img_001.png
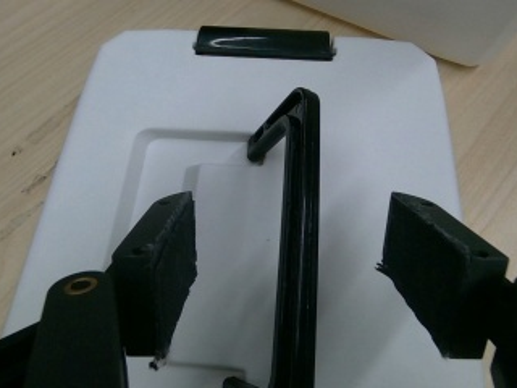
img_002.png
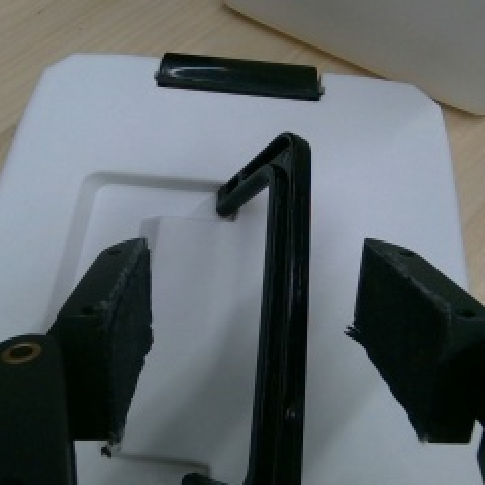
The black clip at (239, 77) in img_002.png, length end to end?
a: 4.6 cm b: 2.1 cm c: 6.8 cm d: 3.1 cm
c
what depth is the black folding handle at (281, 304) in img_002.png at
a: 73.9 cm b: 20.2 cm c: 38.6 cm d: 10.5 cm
d
